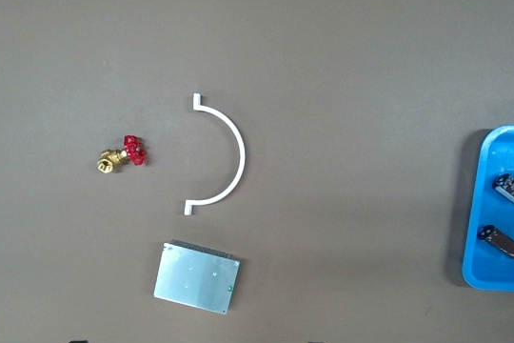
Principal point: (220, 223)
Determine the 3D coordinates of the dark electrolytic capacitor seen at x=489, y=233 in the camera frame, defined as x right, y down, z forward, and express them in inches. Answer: (17.2, 0.7, 23.4)
